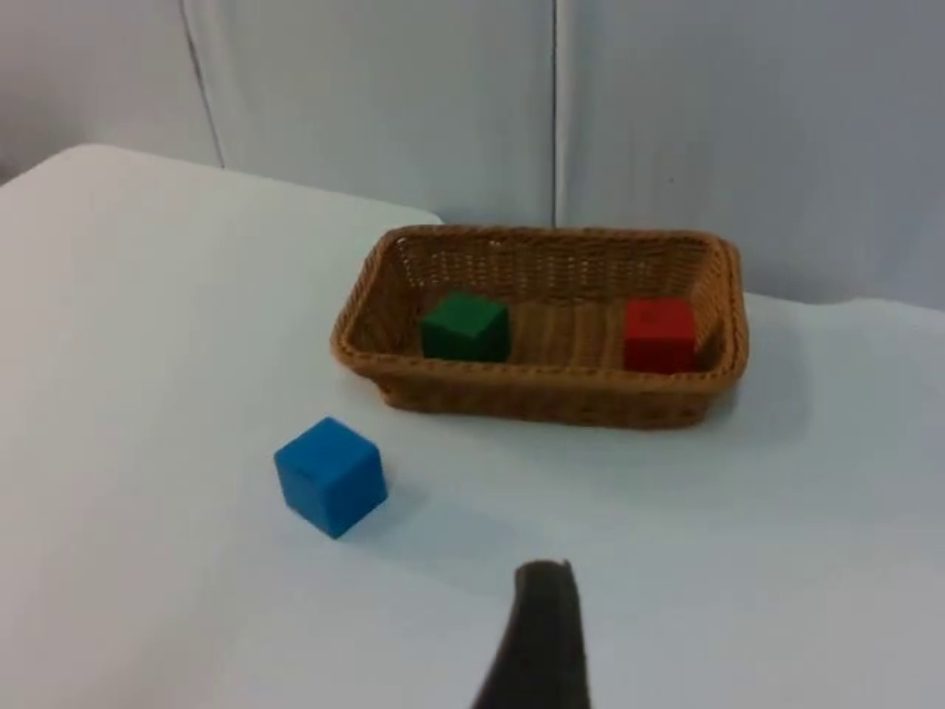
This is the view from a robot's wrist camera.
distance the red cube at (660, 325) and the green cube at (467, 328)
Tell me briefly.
Estimated: 13.9cm.
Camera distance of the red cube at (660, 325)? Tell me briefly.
About 64.2cm.
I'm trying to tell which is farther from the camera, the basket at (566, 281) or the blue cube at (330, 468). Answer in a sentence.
The basket, it's more distant.
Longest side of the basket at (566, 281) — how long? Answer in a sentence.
That's around 29.3cm.
